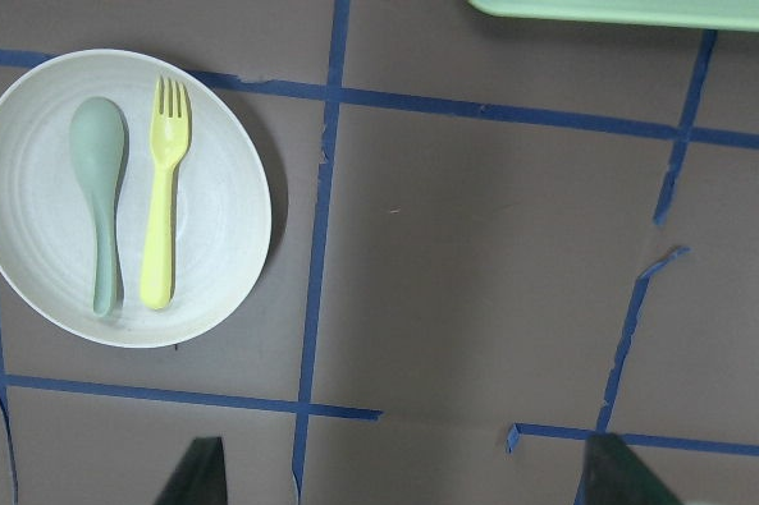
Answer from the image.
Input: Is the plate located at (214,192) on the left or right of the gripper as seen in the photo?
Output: left
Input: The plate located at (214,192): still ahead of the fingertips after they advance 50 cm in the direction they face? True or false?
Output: false
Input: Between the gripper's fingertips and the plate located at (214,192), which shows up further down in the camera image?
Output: the gripper's fingertips
